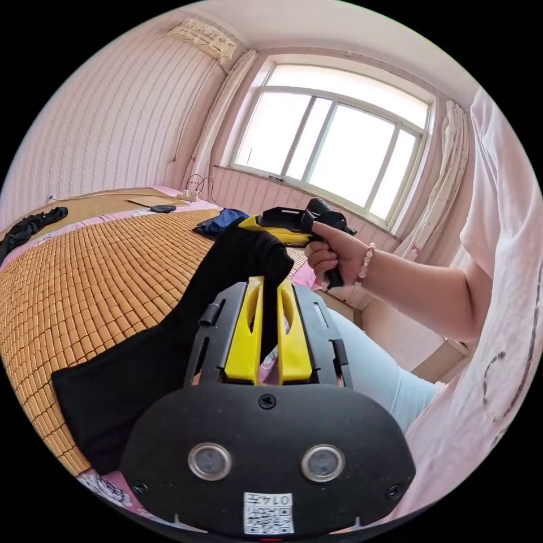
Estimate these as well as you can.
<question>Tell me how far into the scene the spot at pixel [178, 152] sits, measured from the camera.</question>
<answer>155.8 centimeters</answer>
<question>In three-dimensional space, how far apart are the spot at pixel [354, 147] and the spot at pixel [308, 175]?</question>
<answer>66.7 centimeters</answer>
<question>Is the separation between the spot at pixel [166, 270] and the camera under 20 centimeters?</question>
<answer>no</answer>
